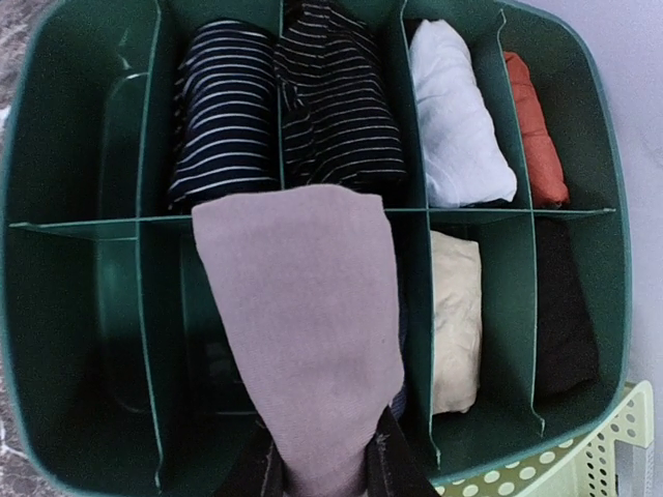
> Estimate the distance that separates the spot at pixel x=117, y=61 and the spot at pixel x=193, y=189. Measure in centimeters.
11
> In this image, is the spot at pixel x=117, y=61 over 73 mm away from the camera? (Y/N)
Y
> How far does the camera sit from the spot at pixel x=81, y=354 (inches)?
6
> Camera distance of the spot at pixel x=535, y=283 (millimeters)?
150
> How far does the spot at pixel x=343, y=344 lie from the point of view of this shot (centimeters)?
7
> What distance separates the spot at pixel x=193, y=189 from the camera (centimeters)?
14
